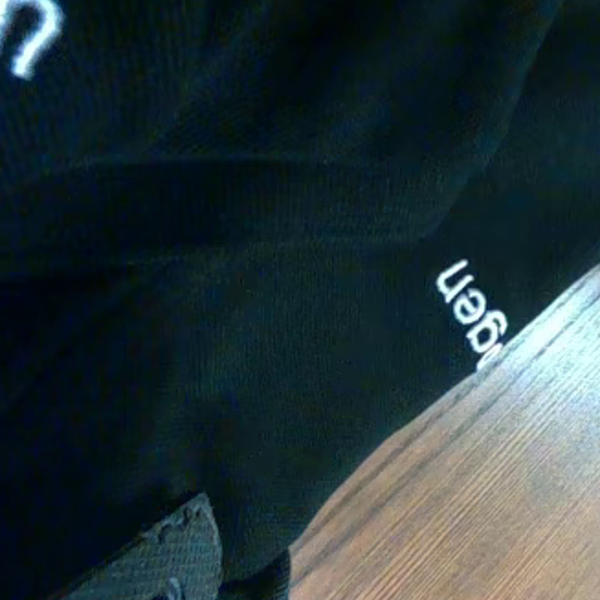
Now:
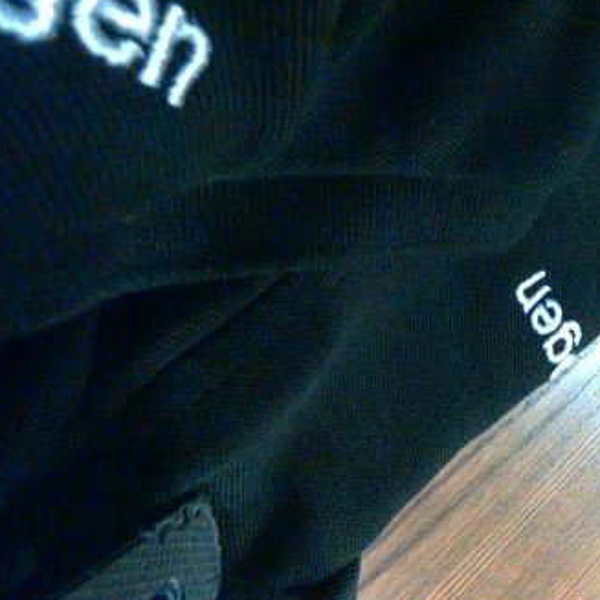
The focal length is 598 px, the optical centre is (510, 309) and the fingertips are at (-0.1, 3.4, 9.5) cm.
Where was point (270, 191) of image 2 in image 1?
[164, 176]
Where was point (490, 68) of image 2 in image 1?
[394, 50]
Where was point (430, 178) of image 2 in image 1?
[335, 165]
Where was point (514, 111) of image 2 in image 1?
[425, 97]
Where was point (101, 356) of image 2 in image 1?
out of view
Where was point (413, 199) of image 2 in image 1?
[318, 185]
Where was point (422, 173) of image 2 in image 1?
[327, 159]
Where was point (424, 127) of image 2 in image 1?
[326, 111]
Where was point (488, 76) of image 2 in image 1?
[397, 61]
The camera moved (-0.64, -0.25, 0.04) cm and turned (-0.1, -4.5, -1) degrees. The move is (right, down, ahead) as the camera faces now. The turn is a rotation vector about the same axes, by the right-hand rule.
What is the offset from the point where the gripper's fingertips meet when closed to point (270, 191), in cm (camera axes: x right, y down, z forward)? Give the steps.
Match in image 1: (164, 176)
Lens distortion: small
Without the rotation = (164, 176) rotated by (0.1, 4.5, 1) degrees = (226, 175)
Shift in x = 226 - 270 = -44 px
Pixels from centre = 226 - 510 = -284 px
Depth = (focal length * move right - pixels from centre * move ahead) / shift = (598 * (-0.64) - (-284) * 0.04) / (-44) = (-382.72 - (-11.36)) / (-44) = -371.36 / (-44) = 8.4 cm
Right of the camera = (x - centre x) * depth / focal length = (270 - 510) * 8.4 / 598 = -3.4 cm
Down from the camera = (y - centre y) * depth / focal length = (191 - 309) * 8.4 / 598 = -1.7 cm
Offset = (right, down, depth) - fingertips = (-3.4, -1.7, 8.4) - (-0.1, 3.4, 9.5) = (-3.3, -5.1, -1.1) cm
Would the fingertips close on that exact spot? no
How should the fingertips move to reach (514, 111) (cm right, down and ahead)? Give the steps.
Match in image 1: (425, 97)
Lens distortion: small
Without the rotation = (425, 97) rotated by (0.1, 4.5, 1) degrees = (476, 96)
Shift in x = 476 - 514 = -38 px
Pixels from centre = 476 - 510 = -34 px
Depth = (focal length * move right - pixels from centre * move ahead) / shift = (598 * (-0.64) - (-34) * 0.04) / (-38) = (-382.72 - (-1.36)) / (-38) = -381.36 / (-38) = 10.0 cm
Right of the camera = (x - centre x) * depth / focal length = (514 - 510) * 10.0 / 598 = 0.1 cm
Down from the camera = (y - centre y) * depth / focal length = (111 - 309) * 10.0 / 598 = -3.3 cm
Offset = (right, down, depth) - fingertips = (0.1, -3.3, 10.0) - (-0.1, 3.4, 9.5) = (0.2, -6.7, 0.5) cm
Would the fingertips close on that exact spot? no
